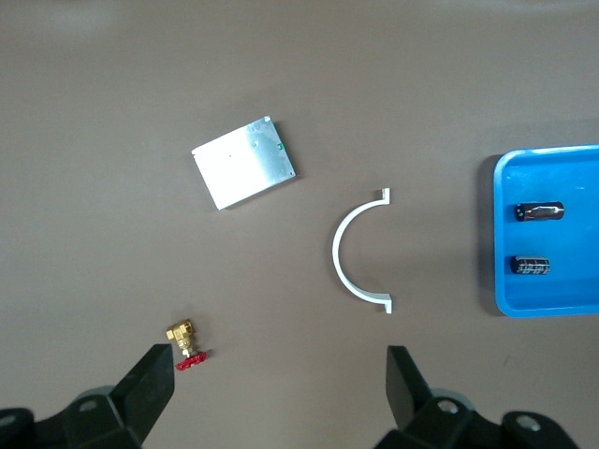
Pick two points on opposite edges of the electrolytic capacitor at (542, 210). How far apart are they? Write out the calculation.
Real span ≈ 7.0 cm
Endpoints: (515, 212), (563, 210)
Apparent span = √((563 − 515)² + (212 − 210)²) = 48 px
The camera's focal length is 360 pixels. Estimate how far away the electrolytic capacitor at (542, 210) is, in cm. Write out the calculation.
Distance = focal length × real span / apparent span = 360 × 7.0 / 48 = 52.5 cm
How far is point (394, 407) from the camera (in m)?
0.138
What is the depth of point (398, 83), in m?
0.569
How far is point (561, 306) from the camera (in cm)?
56.9
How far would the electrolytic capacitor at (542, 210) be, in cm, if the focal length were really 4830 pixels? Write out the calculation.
Distance = focal length × real span / apparent span = 4830 × 7.0 / 48 = 704.4 cm
